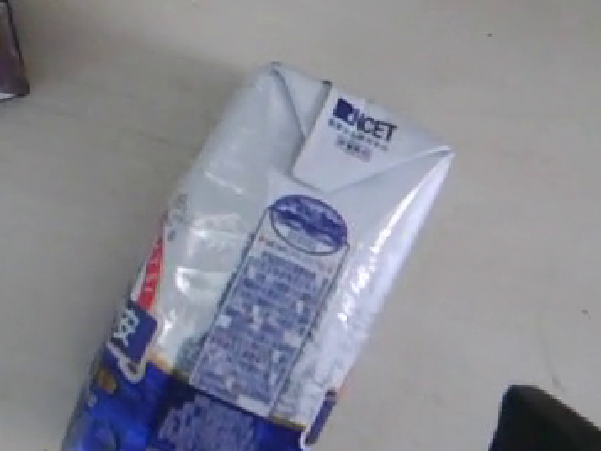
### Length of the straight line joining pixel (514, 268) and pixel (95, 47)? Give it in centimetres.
Approximately 12.0 centimetres.

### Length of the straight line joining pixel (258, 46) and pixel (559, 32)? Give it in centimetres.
Approximately 7.6 centimetres.

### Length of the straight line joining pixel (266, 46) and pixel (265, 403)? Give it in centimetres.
Approximately 9.2 centimetres.

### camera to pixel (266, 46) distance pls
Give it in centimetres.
Approximately 20.9 centimetres.

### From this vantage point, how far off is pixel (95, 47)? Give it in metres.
Approximately 0.205 metres.

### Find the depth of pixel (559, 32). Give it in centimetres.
Approximately 21.6 centimetres.

